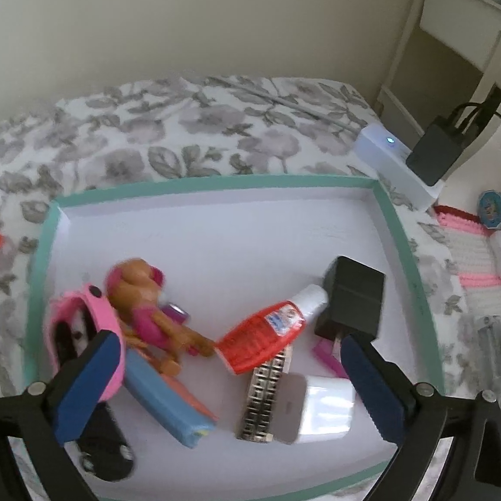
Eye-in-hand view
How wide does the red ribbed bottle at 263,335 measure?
2.7 centimeters
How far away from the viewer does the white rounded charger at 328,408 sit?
12.4 centimeters
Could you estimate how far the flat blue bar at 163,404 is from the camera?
11.9 centimeters
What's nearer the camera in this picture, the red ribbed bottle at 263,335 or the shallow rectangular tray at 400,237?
the red ribbed bottle
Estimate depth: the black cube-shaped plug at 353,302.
15.3 centimeters
